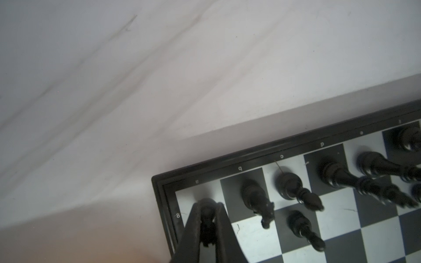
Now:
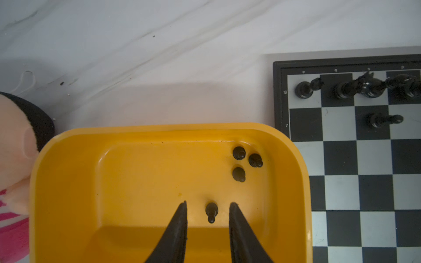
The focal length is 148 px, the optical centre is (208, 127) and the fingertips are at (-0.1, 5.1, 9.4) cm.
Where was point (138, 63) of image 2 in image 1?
out of view
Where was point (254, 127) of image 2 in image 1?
out of view
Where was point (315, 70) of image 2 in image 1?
[212, 175]
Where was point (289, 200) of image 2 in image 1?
out of view
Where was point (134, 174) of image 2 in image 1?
out of view
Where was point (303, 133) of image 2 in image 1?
out of view
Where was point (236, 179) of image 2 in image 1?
out of view
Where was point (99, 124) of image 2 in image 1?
out of view
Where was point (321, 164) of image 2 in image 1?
out of view
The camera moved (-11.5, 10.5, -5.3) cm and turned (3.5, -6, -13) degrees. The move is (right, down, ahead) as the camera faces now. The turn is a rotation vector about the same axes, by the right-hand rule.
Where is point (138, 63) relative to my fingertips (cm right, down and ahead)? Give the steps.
Match in image 1: out of view, so can't triangulate
Depth: about 19.9 cm
Right of the camera: about -9.4 cm
Down from the camera: about -8.1 cm
Offset = (right, down, depth) - fingertips = (-9.4, -8.1, 19.9) - (-0.1, 5.1, 9.4) = (-9.3, -13.2, 10.5) cm
Would closing now pinch that exact spot? no
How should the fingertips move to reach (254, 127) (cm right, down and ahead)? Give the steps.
Match in image 1: out of view, so can't triangulate
Depth: about 12.4 cm
Right of the camera = (x - centre x) * depth / focal length = (254 - 208) * 12.4 / 148 = 3.9 cm
Down from the camera = (y - centre y) * depth / focal length = (127 - 127) * 12.4 / 148 = 0.0 cm
Offset = (right, down, depth) - fingertips = (3.9, 0.0, 12.4) - (-0.1, 5.1, 9.4) = (4.0, -5.1, 3.0) cm
Would closing now pinch that exact spot? no
